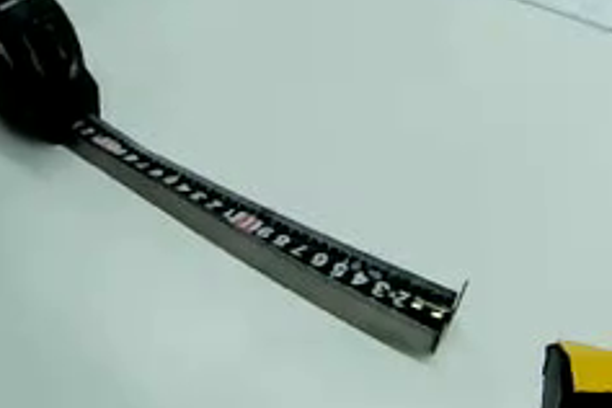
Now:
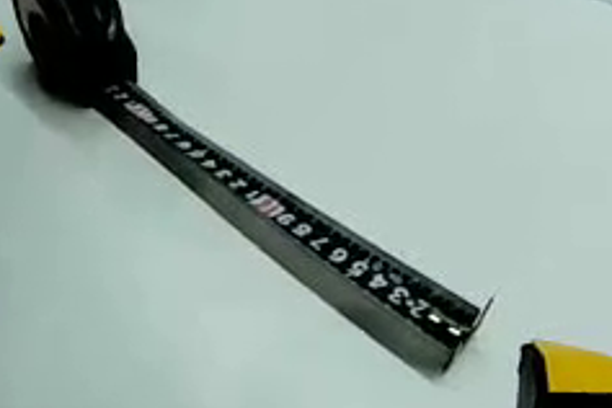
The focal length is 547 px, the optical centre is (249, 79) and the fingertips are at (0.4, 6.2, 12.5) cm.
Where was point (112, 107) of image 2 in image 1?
[79, 141]
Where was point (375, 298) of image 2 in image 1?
[359, 293]
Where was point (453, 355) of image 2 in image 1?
[438, 336]
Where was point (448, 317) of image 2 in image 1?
[429, 302]
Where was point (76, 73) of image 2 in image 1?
[39, 111]
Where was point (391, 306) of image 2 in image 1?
[375, 299]
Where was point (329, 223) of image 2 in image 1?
[306, 232]
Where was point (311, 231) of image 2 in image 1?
[290, 240]
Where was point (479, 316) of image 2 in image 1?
[456, 298]
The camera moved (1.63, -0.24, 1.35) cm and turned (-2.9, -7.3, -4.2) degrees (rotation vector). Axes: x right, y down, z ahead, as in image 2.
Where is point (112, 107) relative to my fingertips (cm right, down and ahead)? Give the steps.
In image 1: (79, 141)
Lens distortion: too large to triangulate
Depth: about 29.8 cm
Right of the camera = (x - centre x) * depth / focal length = (112 - 249) * 29.8 / 547 = -7.5 cm
Down from the camera = (y - centre y) * depth / focal length = (107 - 79) * 29.8 / 547 = 1.5 cm
Offset = (right, down, depth) - fingertips = (-7.5, 1.5, 29.8) - (0.4, 6.2, 12.5) = (-7.9, -4.7, 17.3) cm
Is that point where the fingertips would close? no
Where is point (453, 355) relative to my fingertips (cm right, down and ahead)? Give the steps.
In image 1: (438, 336)
Lens distortion: too large to triangulate
Depth: about 16.7 cm
Right of the camera: about 7.2 cm
Down from the camera: about 9.8 cm
Offset = (right, down, depth) - fingertips = (7.2, 9.8, 16.7) - (0.4, 6.2, 12.5) = (6.8, 3.6, 4.2) cm
Is that point where the fingertips would close? no
